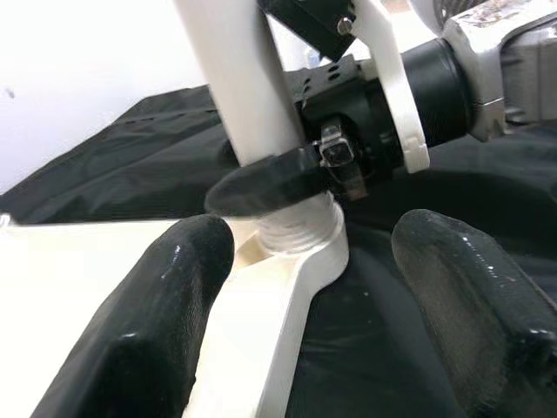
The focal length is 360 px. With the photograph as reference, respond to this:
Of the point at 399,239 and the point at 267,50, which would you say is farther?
the point at 267,50

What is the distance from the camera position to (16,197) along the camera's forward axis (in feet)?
1.499

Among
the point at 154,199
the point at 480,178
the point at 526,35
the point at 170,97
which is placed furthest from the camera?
the point at 170,97

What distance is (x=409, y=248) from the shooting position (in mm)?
92

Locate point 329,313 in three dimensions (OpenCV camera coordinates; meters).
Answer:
(0.027, 0.063, 0.211)

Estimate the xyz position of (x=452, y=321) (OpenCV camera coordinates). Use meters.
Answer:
(0.034, 0.023, 0.071)

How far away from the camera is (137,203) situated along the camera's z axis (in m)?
0.351

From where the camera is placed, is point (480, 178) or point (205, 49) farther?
point (480, 178)

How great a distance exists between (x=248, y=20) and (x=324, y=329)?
16.4 centimetres

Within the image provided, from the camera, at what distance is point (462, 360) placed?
2.69 inches

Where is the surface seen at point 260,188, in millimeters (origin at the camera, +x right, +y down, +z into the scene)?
(-11, -9, 164)

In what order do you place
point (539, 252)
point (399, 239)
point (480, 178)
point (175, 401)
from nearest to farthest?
point (175, 401)
point (399, 239)
point (539, 252)
point (480, 178)

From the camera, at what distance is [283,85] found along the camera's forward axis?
165 mm

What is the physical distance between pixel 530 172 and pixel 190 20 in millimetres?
233

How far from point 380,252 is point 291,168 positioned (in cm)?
10.6

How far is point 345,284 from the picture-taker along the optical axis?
223mm

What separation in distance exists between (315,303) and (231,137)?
112mm

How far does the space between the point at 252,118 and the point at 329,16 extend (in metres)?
0.058

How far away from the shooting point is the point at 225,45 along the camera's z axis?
152 mm

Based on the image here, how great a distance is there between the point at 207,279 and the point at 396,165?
4.43 inches

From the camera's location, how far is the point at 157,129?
0.510m

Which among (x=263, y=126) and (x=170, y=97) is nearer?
(x=263, y=126)

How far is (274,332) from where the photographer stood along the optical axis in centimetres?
17.1
